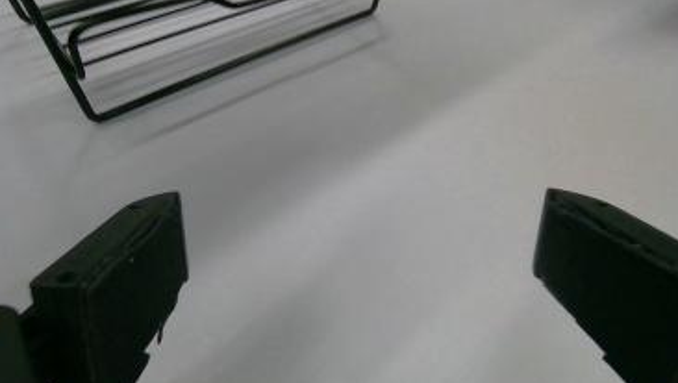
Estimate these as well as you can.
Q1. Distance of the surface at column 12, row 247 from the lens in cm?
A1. 14.9 cm.

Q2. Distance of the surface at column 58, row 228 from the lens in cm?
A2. 15.6 cm.

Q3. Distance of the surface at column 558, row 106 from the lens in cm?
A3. 24.3 cm.

